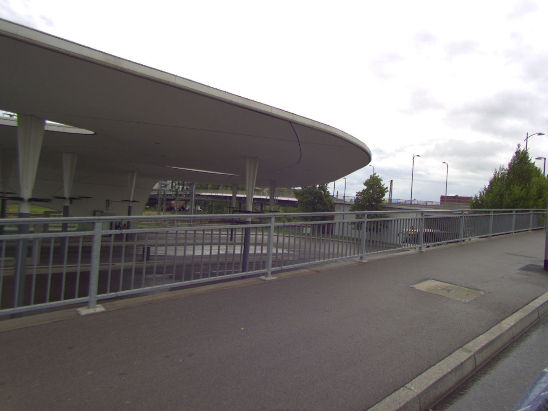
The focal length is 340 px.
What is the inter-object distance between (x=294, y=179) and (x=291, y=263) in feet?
22.8

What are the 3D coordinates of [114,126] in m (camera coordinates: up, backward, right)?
(2.78, -12.55, -5.81)

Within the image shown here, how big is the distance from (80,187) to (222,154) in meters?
29.9

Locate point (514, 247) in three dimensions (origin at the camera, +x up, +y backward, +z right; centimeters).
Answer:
(-114, -941, 677)

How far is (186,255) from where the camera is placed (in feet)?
90.6

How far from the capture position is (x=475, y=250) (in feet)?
28.6

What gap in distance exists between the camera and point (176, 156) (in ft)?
63.9

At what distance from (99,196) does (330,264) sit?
29.1m

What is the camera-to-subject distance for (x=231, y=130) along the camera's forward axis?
12.8 meters

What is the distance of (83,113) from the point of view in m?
10.9

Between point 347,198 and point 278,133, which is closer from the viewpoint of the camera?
point 278,133

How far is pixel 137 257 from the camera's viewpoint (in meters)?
25.3

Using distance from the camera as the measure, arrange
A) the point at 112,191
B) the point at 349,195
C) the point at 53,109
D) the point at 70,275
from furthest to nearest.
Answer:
1. the point at 349,195
2. the point at 112,191
3. the point at 70,275
4. the point at 53,109

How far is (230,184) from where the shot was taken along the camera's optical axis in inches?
1714

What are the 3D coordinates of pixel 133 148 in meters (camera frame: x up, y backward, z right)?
(3.04, -19.09, -7.80)

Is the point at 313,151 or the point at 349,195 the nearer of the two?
the point at 313,151

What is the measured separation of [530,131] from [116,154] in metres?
40.1

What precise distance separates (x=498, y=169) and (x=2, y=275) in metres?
26.5

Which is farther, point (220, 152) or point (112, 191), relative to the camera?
point (112, 191)

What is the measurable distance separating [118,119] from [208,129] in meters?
2.99

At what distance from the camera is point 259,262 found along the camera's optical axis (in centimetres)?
2736

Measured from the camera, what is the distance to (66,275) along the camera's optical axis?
1892 cm

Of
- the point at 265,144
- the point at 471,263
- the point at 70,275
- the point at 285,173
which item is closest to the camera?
the point at 471,263
